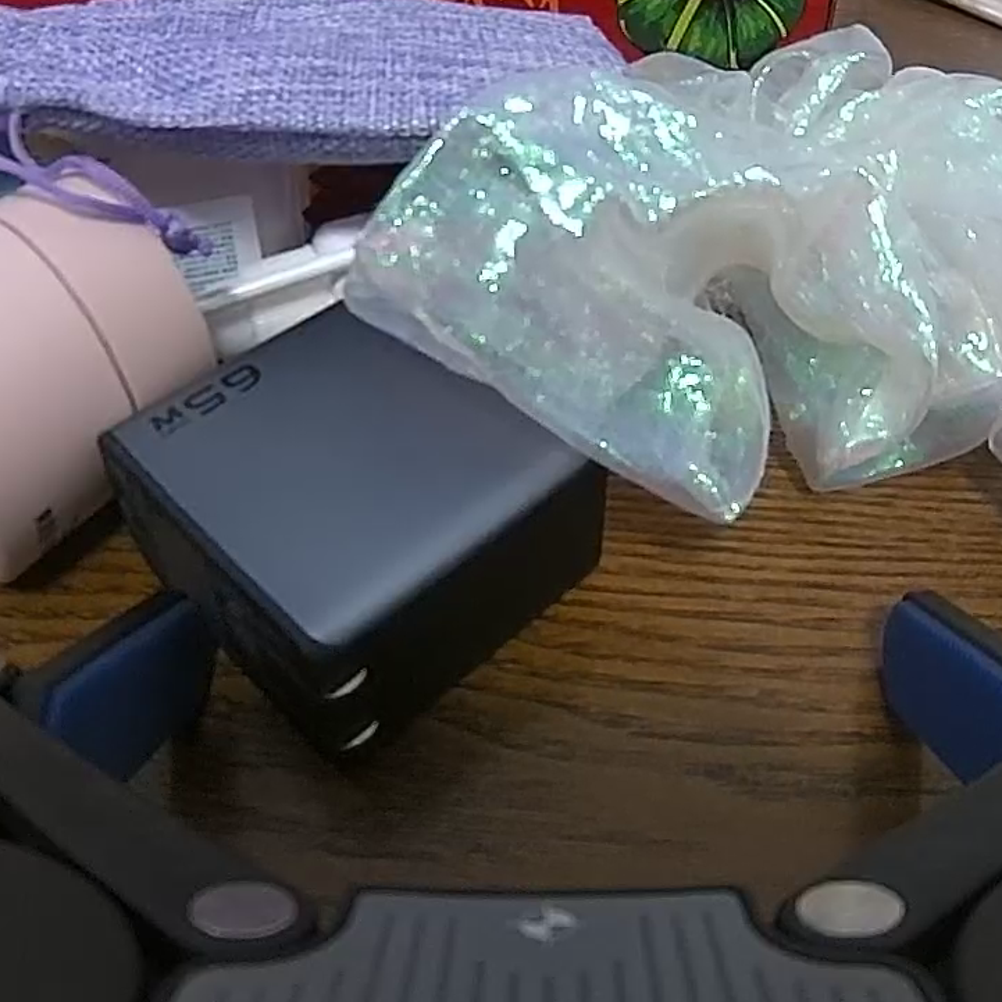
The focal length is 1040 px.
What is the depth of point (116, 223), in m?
0.154
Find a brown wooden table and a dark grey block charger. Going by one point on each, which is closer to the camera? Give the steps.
Brown wooden table: at (760, 612), depth ~ 16.0 cm
Dark grey block charger: at (357, 487), depth ~ 13.8 cm
Compare the depths: 13.8 < 16.0
Answer: dark grey block charger
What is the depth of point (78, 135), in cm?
17.1
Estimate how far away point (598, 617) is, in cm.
16.0
